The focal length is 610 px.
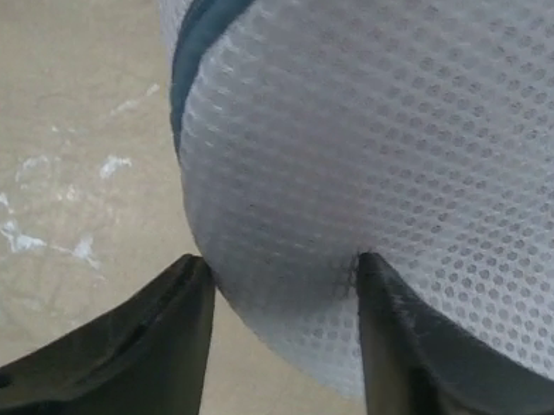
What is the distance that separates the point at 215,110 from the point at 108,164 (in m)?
0.141

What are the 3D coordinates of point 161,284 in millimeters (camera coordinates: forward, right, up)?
(121, -22, -15)

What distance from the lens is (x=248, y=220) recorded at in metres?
0.125

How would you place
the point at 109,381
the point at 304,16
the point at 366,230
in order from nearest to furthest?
1. the point at 109,381
2. the point at 304,16
3. the point at 366,230

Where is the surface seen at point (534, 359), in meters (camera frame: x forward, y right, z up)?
(0.152, 0.065, -0.038)

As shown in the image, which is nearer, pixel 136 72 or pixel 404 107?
pixel 404 107

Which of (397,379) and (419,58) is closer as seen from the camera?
(397,379)

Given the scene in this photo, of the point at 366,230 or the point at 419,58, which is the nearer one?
the point at 419,58

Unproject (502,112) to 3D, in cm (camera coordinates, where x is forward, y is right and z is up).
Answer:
(11.8, 4.5, 1.9)

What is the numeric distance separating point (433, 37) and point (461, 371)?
5.9 cm

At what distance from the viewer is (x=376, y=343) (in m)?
0.100

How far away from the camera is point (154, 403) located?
0.299ft

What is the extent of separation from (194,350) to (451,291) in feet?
0.207

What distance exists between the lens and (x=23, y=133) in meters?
0.234

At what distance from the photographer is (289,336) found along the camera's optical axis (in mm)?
150

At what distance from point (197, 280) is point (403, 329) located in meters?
0.047

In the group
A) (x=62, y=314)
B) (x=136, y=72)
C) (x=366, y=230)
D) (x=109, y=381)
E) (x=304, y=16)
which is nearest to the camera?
(x=109, y=381)

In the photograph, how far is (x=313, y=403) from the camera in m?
0.283

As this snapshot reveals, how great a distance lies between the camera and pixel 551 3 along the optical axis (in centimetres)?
10.4

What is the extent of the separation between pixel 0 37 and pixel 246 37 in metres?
0.156

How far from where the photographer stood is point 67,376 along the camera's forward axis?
7.7 cm

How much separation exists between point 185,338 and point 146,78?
0.141 metres

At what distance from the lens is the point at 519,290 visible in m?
0.145
